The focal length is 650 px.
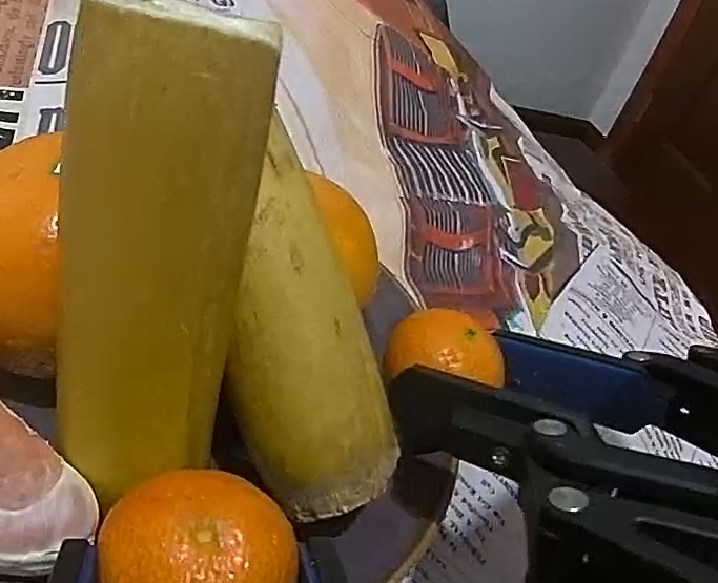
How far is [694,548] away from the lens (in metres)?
0.087

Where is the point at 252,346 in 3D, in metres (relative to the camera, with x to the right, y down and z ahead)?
(-0.022, 0.011, 0.133)

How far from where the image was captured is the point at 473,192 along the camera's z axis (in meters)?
0.314

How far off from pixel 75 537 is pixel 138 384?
3.3 centimetres

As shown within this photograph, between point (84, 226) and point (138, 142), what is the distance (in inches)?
0.73

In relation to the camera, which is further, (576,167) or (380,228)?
(576,167)

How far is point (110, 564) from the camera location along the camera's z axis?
0.096 meters

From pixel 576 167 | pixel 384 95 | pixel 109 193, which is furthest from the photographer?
pixel 576 167

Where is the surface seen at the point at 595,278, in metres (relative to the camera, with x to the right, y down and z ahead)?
(0.117, -0.009, 0.304)

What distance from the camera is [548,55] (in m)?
1.853

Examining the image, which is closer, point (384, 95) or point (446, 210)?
point (446, 210)

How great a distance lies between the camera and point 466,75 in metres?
0.447

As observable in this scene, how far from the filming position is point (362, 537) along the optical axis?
5.83 inches

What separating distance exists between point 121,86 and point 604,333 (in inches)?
9.39

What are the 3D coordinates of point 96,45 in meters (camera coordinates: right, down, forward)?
(-0.038, -0.039, 0.089)

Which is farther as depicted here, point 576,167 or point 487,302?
point 576,167

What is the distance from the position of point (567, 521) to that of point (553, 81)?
2.087 meters

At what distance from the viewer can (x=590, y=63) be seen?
1964 mm

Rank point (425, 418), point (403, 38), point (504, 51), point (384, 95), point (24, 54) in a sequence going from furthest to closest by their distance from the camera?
point (504, 51) → point (403, 38) → point (384, 95) → point (24, 54) → point (425, 418)

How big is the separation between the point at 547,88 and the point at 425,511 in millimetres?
2044

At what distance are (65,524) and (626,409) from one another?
138 millimetres

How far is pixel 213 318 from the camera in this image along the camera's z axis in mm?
115

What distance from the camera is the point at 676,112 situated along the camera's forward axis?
73.80 inches
